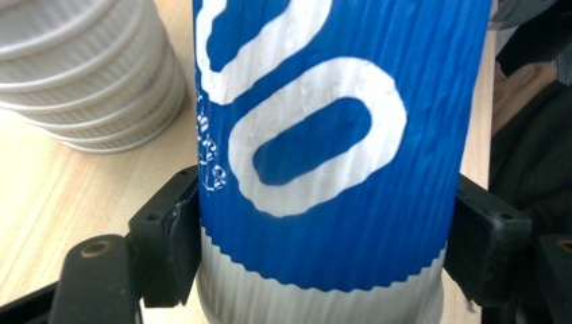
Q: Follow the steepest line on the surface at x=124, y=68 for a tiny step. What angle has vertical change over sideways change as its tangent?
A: approx. 86 deg
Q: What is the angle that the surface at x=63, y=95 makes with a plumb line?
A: approx. 2 deg
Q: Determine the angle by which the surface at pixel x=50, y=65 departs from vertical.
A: approx. 0 deg
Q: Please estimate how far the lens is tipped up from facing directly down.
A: approx. 19 deg
